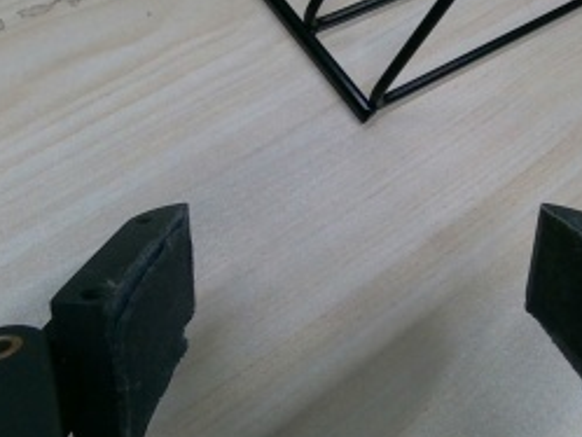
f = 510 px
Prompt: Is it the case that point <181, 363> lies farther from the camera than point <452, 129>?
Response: no

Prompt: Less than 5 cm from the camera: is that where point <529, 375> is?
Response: no

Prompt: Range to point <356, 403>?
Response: 11.3 cm

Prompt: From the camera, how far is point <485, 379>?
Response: 11.6 cm

